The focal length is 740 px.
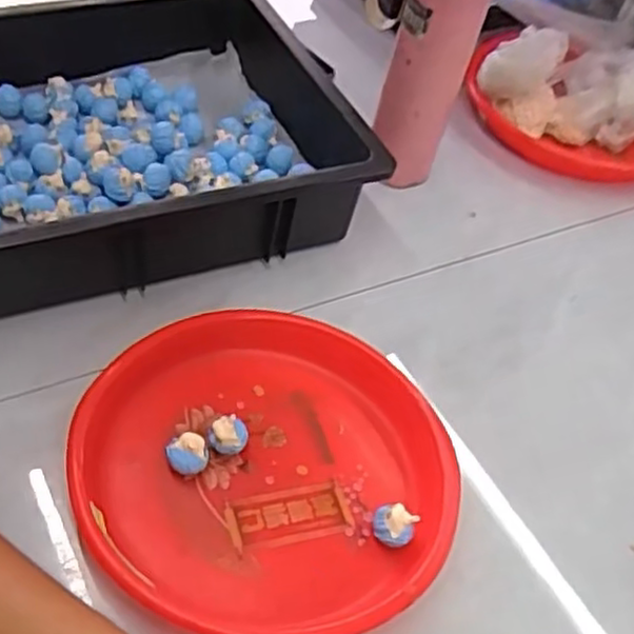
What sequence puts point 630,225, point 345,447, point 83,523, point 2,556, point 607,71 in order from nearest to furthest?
point 2,556, point 83,523, point 345,447, point 630,225, point 607,71

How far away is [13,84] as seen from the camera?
0.707 meters

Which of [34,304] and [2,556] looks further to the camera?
[34,304]

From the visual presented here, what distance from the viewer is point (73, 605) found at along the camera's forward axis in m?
0.366

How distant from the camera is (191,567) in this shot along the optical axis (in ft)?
1.476

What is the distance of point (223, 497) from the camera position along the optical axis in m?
0.494

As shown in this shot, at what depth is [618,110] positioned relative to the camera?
81.8 centimetres

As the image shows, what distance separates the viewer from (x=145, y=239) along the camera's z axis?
0.554 meters

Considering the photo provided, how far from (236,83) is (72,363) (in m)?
0.392

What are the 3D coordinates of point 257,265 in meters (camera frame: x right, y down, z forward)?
(-0.053, -0.043, 0.650)

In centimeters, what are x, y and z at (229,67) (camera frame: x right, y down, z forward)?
(-9.5, -25.9, 80.1)

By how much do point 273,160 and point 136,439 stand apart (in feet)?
1.076

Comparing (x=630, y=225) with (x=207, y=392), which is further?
(x=630, y=225)

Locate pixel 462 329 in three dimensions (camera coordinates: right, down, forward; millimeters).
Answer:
(120, 12, 643)

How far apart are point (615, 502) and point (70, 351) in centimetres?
41.9

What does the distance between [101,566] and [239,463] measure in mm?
126

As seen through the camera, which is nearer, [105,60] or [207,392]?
[207,392]

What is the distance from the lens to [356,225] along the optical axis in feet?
2.298

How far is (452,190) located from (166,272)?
0.306 m

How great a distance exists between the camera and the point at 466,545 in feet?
1.626

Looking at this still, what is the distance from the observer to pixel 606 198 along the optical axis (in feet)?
2.609

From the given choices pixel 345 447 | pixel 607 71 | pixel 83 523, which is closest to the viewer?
pixel 83 523

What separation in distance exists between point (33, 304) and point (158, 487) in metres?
0.193
